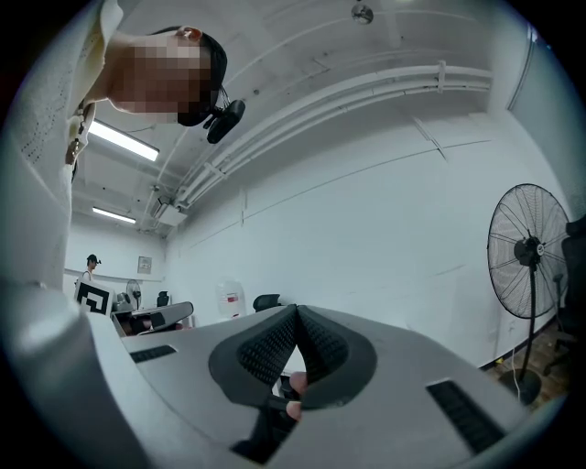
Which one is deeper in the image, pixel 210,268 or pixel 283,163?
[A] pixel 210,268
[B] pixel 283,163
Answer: A
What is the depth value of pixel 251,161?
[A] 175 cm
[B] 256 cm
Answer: B
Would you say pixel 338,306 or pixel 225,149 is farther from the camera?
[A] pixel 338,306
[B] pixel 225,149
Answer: B
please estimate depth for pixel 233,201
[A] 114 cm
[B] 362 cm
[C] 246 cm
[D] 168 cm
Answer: C
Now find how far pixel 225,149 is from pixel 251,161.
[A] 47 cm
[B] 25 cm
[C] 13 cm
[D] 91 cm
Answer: D
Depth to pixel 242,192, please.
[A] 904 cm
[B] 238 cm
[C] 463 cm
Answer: B
